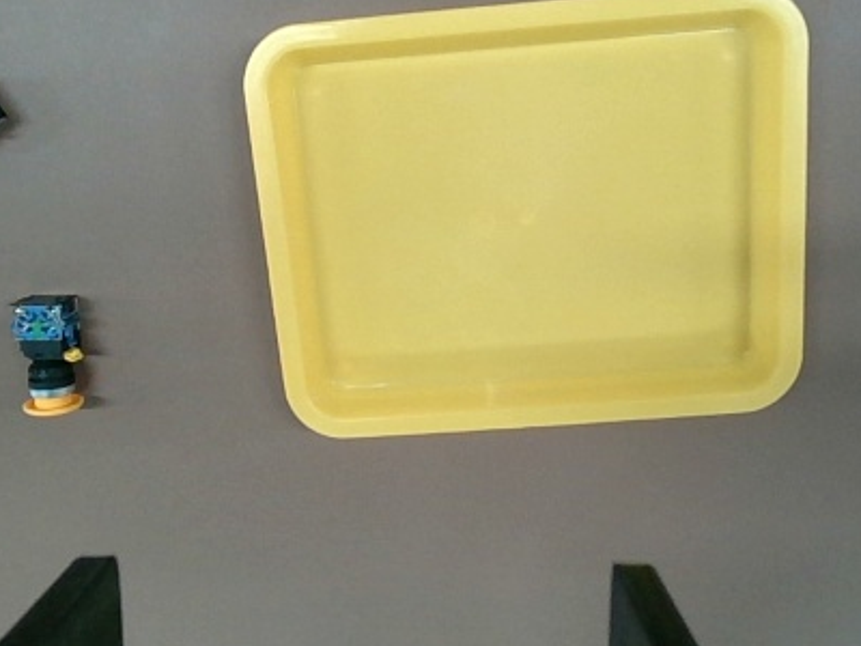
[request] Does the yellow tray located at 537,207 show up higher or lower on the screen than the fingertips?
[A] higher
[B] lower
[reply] A
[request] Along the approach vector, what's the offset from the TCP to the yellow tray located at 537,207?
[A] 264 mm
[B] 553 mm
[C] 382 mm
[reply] C
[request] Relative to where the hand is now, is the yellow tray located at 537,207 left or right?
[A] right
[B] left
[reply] A
